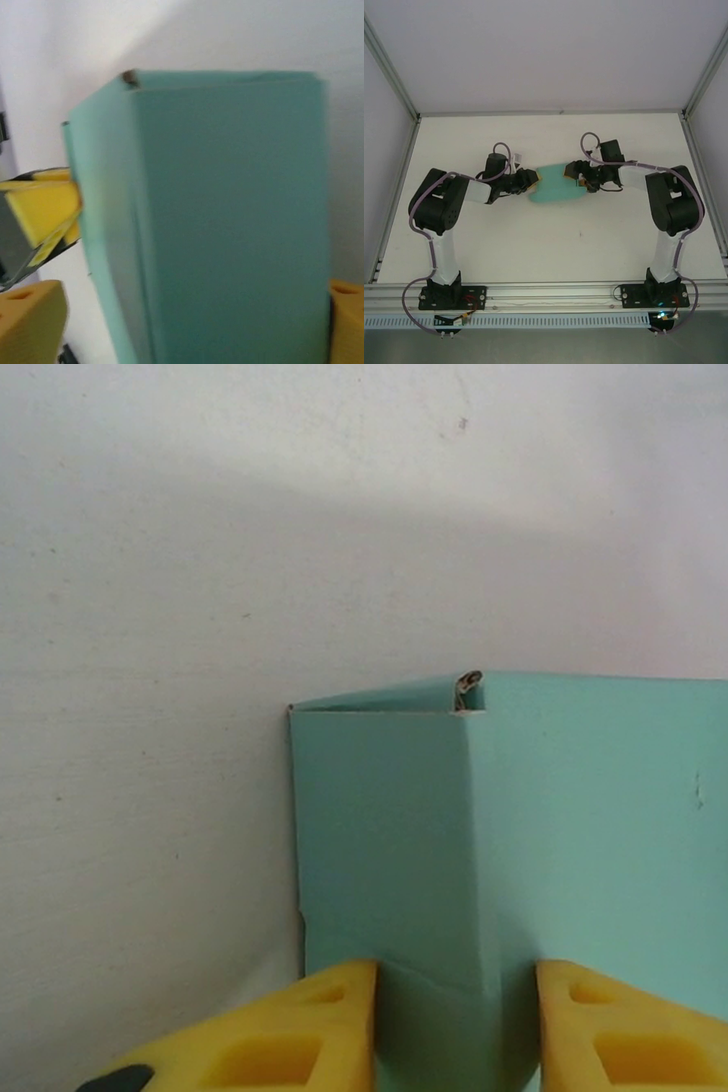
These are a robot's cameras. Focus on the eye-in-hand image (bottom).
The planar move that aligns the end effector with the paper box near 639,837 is 31 millimeters right and 9 millimeters up.
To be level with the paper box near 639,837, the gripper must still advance 27 millimeters.
